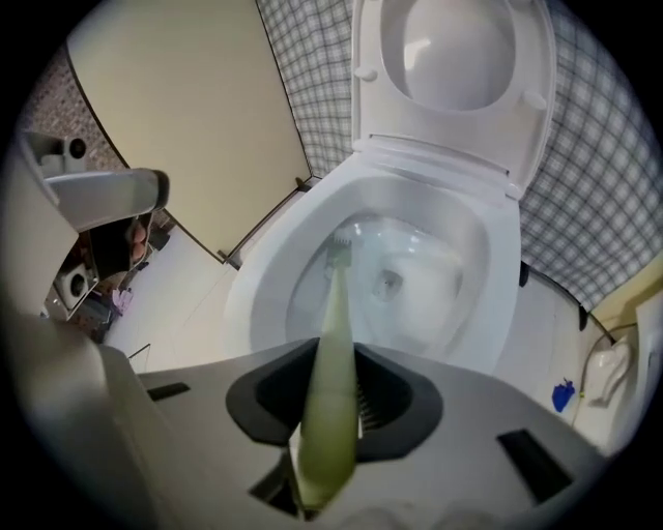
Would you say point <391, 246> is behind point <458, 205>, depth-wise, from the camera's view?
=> yes
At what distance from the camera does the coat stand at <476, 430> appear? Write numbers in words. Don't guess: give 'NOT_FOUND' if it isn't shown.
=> NOT_FOUND
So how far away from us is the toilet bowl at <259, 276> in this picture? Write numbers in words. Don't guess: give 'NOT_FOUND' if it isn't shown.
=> one hundred ninety-three millimetres
